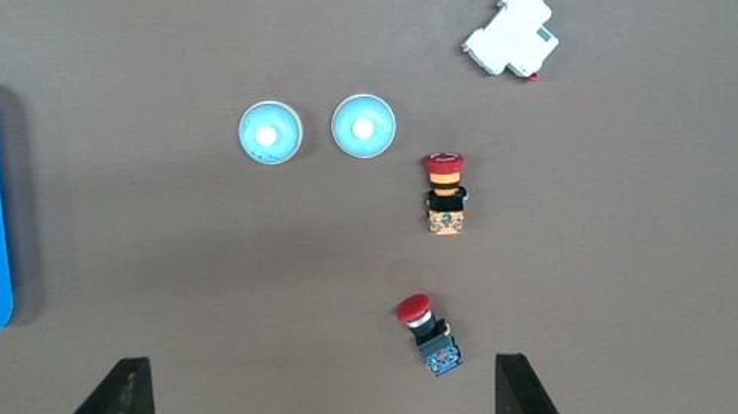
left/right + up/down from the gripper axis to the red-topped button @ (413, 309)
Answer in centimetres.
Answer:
right: 7 centimetres, down: 15 centimetres
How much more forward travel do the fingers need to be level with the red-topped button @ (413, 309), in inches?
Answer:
approx. 16 inches
